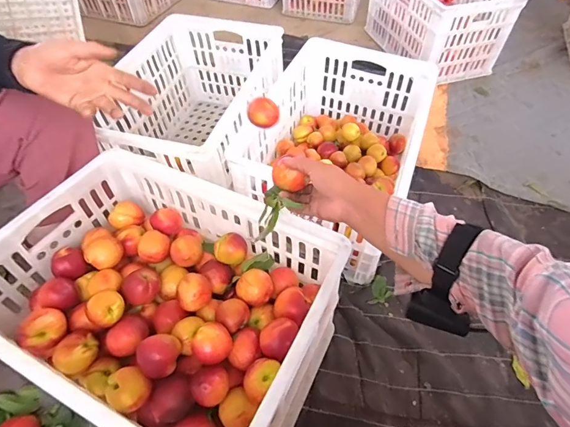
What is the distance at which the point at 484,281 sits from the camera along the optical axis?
36.5 centimetres

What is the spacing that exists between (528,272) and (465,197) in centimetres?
72.1

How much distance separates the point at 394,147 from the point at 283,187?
560 millimetres

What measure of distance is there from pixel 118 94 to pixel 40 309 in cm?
36.1

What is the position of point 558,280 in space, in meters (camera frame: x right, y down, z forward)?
(0.219, 0.052, 0.291)

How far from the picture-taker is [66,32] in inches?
39.53

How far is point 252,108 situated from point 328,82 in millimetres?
486

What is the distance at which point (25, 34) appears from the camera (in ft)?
3.13

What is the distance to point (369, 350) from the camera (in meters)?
0.76

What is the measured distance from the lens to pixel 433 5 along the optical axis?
108.3 cm

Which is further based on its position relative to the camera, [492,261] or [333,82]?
[333,82]

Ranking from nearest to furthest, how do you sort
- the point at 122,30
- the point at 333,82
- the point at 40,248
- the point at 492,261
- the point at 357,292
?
the point at 492,261, the point at 40,248, the point at 357,292, the point at 333,82, the point at 122,30

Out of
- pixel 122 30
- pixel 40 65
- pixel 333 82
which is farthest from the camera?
pixel 122 30

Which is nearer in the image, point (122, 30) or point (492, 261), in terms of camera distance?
point (492, 261)

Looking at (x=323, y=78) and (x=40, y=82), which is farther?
(x=323, y=78)

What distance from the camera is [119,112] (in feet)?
1.53

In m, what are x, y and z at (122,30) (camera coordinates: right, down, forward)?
(-0.662, -0.756, 1.478)

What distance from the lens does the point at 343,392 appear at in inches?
28.28

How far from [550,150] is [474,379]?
0.78m

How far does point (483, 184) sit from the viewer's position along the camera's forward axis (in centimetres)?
100.7

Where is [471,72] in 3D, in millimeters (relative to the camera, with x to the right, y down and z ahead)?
(702, -529, 1302)

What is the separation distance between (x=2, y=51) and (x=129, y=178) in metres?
0.29

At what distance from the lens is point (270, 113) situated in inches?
23.81
